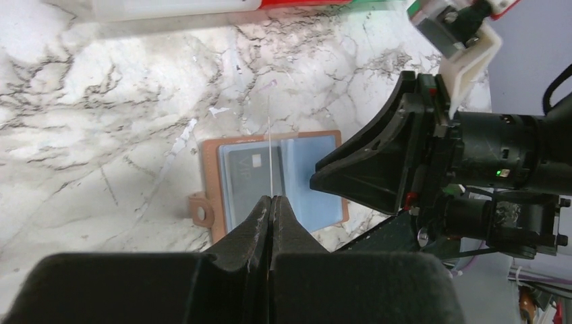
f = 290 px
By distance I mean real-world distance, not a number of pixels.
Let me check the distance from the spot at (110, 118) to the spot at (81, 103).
Around 1.8cm.
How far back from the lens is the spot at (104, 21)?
That's 18.1cm.
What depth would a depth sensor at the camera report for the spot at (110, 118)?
Around 20.0cm.
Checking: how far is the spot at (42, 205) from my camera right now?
It's 17.9cm away.
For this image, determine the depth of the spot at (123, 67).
Looks like 20.4cm.
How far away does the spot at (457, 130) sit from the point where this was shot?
That's 17.9cm.
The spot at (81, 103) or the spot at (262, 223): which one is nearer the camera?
Looks like the spot at (262, 223).
